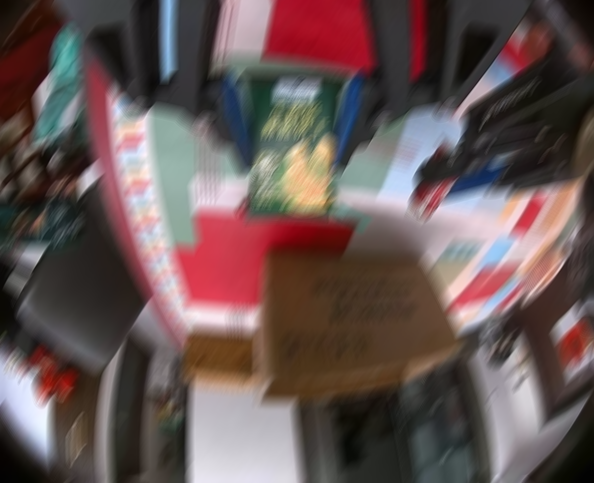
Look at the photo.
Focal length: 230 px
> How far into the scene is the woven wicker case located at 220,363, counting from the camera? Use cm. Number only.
36.6
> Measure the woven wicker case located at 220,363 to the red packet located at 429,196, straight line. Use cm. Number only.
43.2
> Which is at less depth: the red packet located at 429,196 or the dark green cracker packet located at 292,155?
dark green cracker packet
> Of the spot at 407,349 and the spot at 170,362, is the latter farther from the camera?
Yep.
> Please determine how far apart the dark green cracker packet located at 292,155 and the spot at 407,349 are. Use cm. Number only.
20.6
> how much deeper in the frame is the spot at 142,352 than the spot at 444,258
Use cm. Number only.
209.6
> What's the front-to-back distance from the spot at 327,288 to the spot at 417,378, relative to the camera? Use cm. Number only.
109.9
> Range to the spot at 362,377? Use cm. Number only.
28.0
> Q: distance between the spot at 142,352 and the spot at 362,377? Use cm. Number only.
350.6
